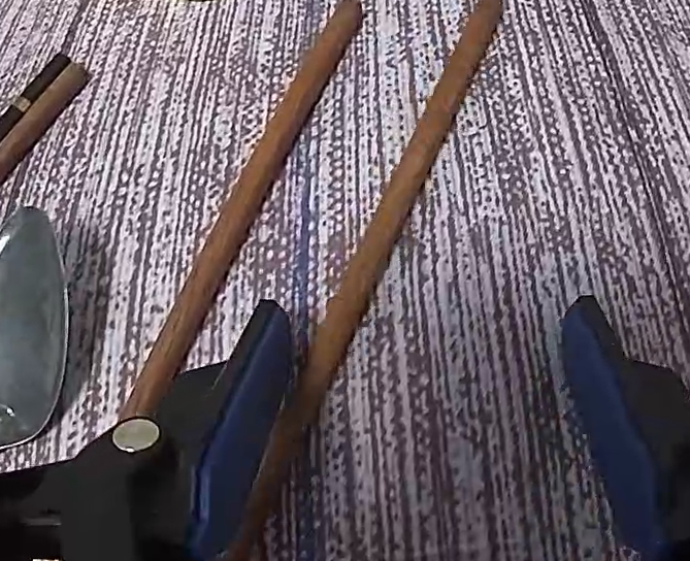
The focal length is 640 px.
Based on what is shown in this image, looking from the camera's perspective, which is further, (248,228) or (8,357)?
(248,228)

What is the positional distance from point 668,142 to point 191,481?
131 millimetres

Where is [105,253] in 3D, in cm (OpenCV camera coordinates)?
(-5.9, -0.5, 14.9)

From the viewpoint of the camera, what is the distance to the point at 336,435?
12.4cm

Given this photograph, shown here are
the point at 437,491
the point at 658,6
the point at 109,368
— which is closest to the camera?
the point at 437,491

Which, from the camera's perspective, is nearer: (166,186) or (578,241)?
(578,241)

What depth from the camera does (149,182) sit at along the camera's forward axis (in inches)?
6.17

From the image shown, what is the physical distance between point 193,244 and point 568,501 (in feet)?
0.325

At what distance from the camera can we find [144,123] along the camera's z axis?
0.165 metres

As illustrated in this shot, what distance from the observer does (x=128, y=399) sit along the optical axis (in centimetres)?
12.9

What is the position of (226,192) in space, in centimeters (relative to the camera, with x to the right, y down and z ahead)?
(-2.9, -2.1, 15.2)

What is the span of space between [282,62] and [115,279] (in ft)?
0.245

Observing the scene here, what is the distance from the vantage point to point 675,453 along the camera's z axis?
0.074 meters

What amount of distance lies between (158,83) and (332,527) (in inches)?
5.00

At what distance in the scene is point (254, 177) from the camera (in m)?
0.148

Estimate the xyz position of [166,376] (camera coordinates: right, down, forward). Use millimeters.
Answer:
(-38, 21, 131)

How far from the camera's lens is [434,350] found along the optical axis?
12.8 cm

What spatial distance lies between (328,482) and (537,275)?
0.200 feet

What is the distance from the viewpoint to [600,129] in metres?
0.145

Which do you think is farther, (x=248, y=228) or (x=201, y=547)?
(x=248, y=228)

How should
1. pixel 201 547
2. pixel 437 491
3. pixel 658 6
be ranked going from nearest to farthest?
pixel 201 547 → pixel 437 491 → pixel 658 6

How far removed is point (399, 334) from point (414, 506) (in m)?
0.036

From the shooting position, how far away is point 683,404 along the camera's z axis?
3.25 inches
